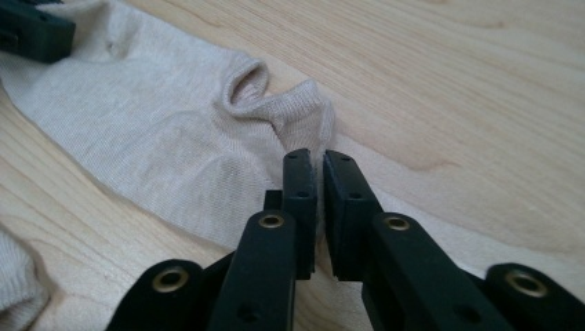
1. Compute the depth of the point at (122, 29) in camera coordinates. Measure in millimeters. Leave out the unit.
147
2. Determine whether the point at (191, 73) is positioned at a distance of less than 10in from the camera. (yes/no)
yes
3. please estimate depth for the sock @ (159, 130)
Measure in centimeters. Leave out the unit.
10.9
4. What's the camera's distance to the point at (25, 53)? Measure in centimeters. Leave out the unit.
13.5
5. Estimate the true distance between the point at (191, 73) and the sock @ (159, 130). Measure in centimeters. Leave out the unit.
3.8
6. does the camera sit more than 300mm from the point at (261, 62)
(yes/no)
no
